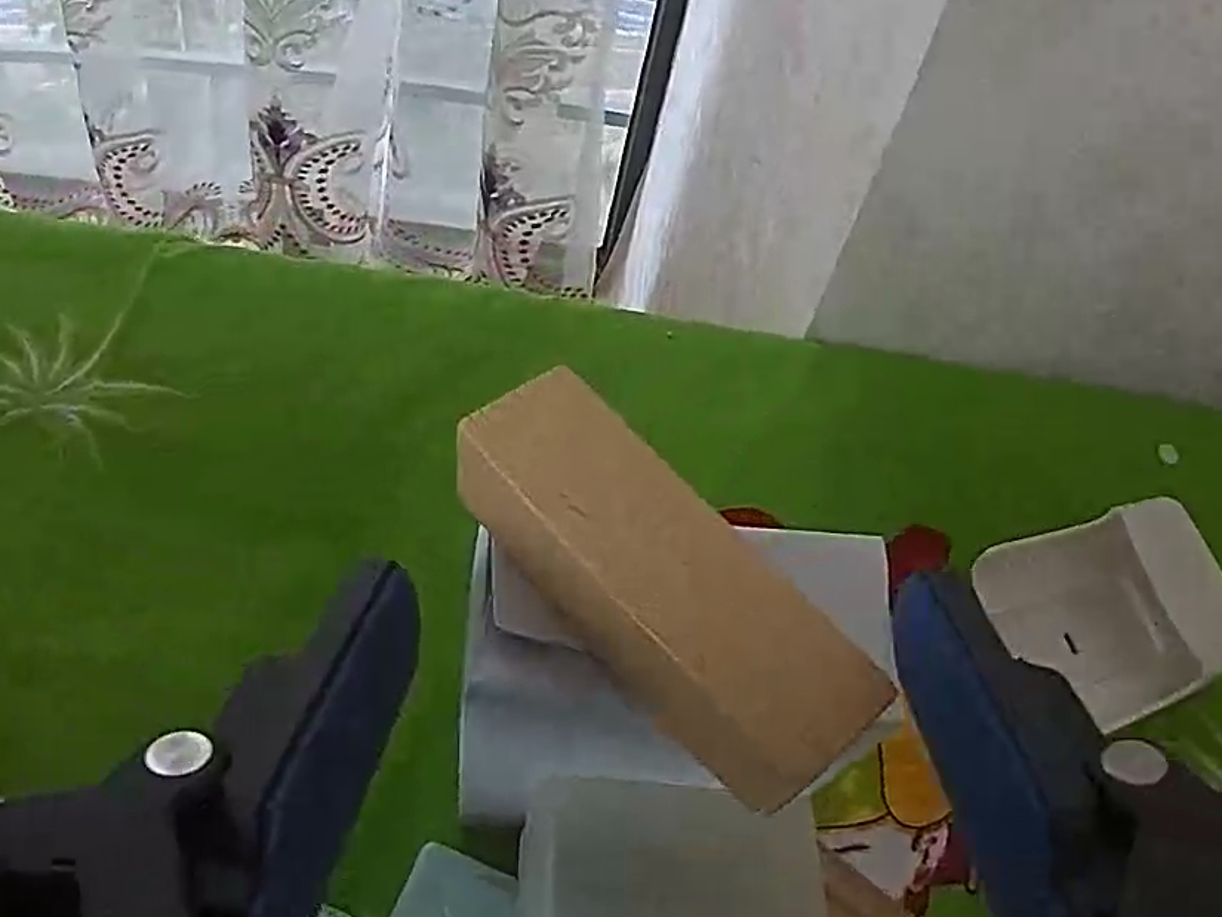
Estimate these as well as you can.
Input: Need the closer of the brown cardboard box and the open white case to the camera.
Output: brown cardboard box
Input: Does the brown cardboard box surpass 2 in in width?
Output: no
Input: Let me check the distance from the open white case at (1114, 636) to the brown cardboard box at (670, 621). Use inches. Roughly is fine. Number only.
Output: 7
